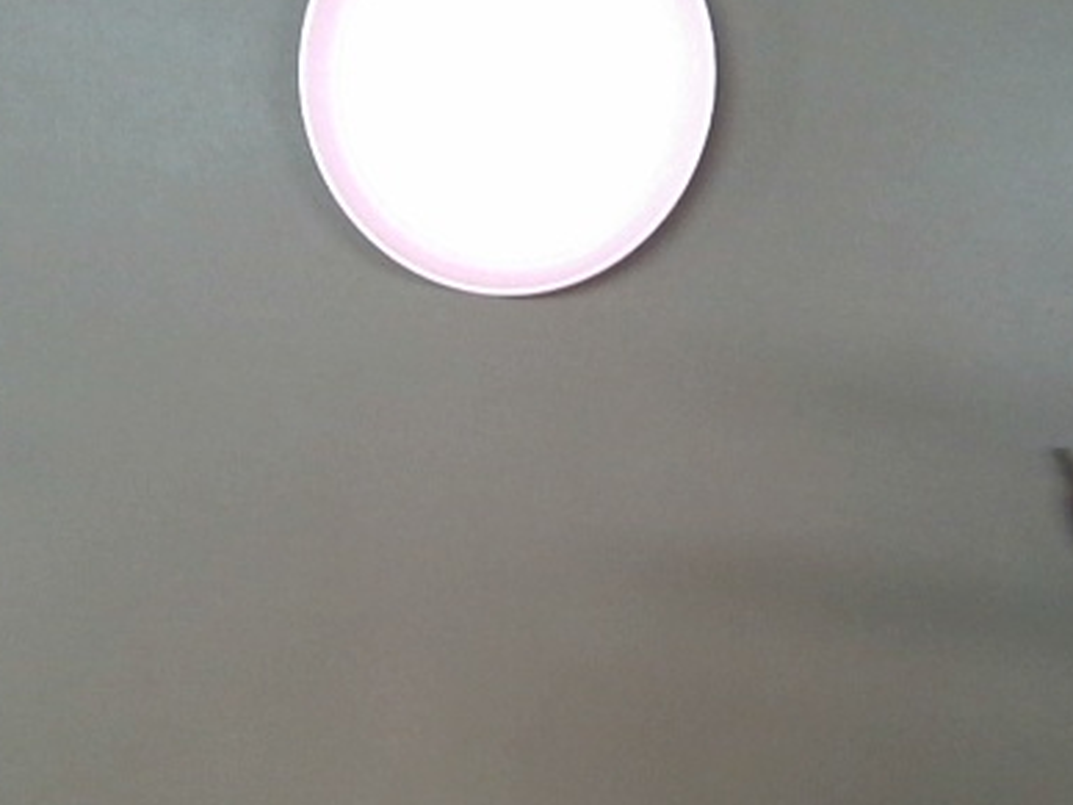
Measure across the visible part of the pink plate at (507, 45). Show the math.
Physical size ~ 19.7 cm
Edge pixels: (300, 74), (714, 74)
Size in the image = 714 - 300 = 414 px
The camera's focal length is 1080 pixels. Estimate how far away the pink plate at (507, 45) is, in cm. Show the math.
Depth = focal length * physical size / size in the image = 1080 * 19.7 / 414 = 51.4 cm
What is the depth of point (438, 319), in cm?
56.3
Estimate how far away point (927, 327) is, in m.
0.55
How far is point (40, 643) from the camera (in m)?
0.63
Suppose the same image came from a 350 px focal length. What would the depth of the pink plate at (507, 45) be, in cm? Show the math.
Depth = focal length * physical size / size in the image = 350 * 19.7 / 414 = 16.7 cm
